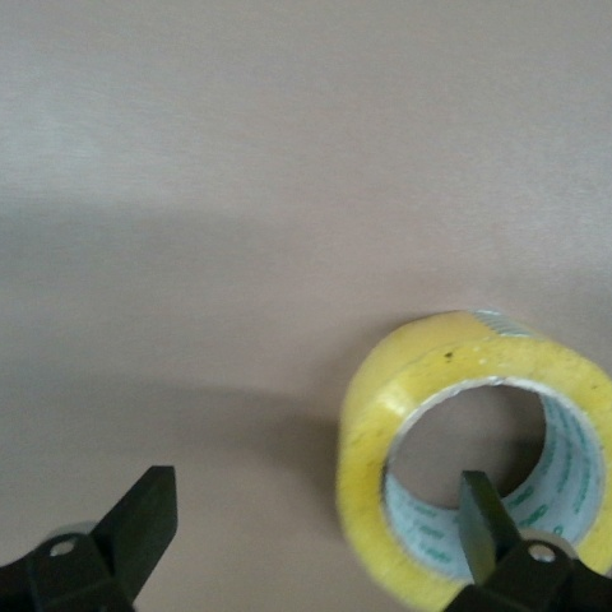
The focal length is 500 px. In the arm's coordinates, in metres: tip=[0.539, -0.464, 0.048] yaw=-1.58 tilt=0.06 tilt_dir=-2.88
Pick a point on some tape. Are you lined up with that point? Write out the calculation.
Tape: pixel (371, 435)
Spot straight below the gripper: (323, 439)
Gap right in the picture ≈ 0.018 m
Gap up in the picture ≈ 0.023 m
Picture right, in the arm's axes = (cos(yaw), sin(yaw)) = (cos(-1.58), sin(-1.58)) = (-0.009, -1.000)
Picture up, in the arm's axes = (-sin(yaw), cos(yaw)) = (1.000, -0.009)
Move = gap right · picture right + gap up · picture up = 0.018 · (-0.009, -1.000) + 0.023 · (1.000, -0.009) = (0.023, -0.018) m
Target = tip + move = (0.539, -0.464) + (0.023, -0.018) = (0.562, -0.482) m
Length of the move = √(0.023² + (-0.018)²) = 0.029 m
Lined up (within 0.02 m)? 0.029 ≥ 0.02, so no
